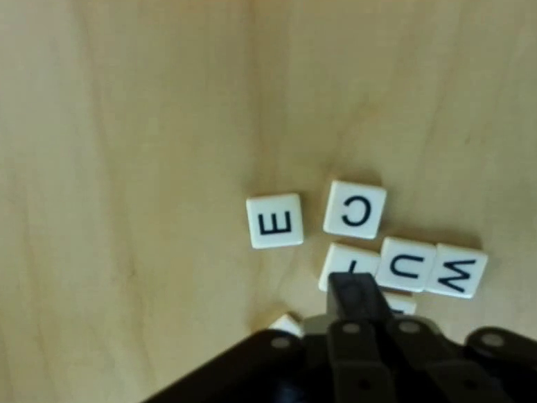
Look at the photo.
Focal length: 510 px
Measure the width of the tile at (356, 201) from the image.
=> 19 mm
